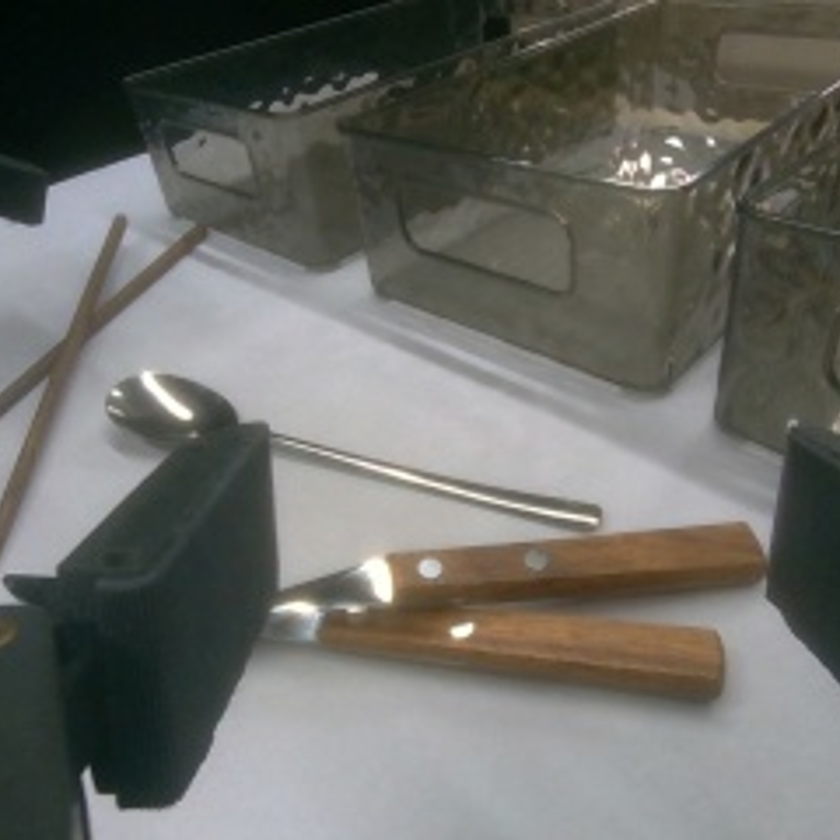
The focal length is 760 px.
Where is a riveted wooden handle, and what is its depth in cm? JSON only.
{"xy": [638, 656], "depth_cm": 17.5}
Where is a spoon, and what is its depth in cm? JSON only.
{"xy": [162, 407], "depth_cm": 27.6}
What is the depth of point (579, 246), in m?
0.251
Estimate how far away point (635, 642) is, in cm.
17.7
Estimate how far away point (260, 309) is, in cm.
35.0
